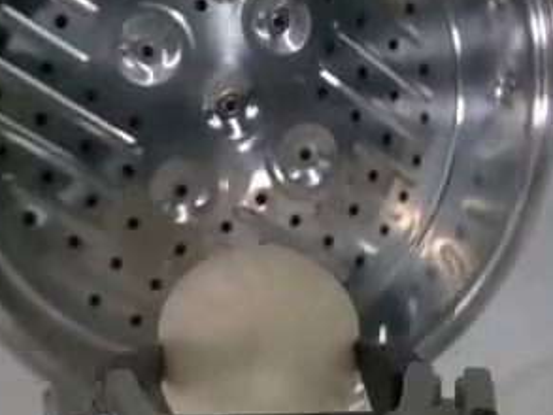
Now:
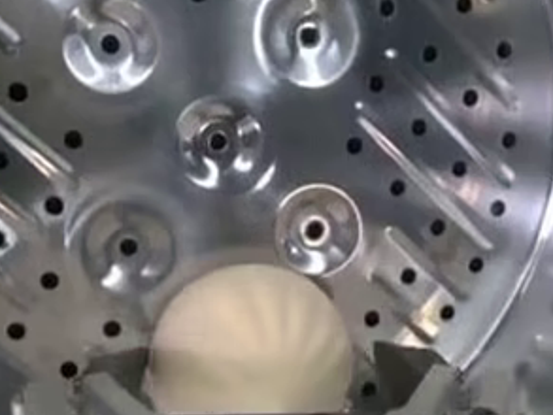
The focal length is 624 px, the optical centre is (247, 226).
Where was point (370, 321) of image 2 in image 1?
[353, 211]
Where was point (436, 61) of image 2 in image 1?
[367, 24]
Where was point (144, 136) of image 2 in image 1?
[181, 110]
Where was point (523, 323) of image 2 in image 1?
[455, 195]
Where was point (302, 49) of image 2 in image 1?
[276, 32]
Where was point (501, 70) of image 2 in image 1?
[410, 22]
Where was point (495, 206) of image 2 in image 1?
[422, 116]
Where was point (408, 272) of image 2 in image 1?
[373, 172]
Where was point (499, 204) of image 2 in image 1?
[424, 114]
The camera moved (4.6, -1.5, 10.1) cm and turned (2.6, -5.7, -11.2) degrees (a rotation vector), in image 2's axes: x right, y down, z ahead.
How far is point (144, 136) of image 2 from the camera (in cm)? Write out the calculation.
Same point in image 1: (181, 110)
Lens distortion: small
Without the rotation = (181, 110) rotated by (-2.6, 5.7, 11.2) degrees = (264, 135)
Disparity in x = 264 - 144 = 120 px
Pixels from centre = 264 - 247 = 17 px
Depth = (focal length * move right - pixels from centre * move ahead) / disparity = (624 * 4.6 - 17 * 10.1) / 120 = (2870.4 - 171.7) / 120 = 2698.7 / 120 = 22.5 cm
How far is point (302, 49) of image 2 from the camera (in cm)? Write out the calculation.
Same point in image 1: (276, 32)
Lens distortion: small
Without the rotation = (276, 32) rotated by (-2.6, 5.7, 11.2) degrees = (372, 76)
Disparity in x = 372 - 302 = 70 px
Pixels from centre = 372 - 247 = 125 px
Depth = (focal length * move right - pixels from centre * move ahead) / disparity = (624 * 4.6 - 125 * 10.1) / 70 = (2870.4 - 1262.5) / 70 = 1607.9 / 70 = 23.0 cm
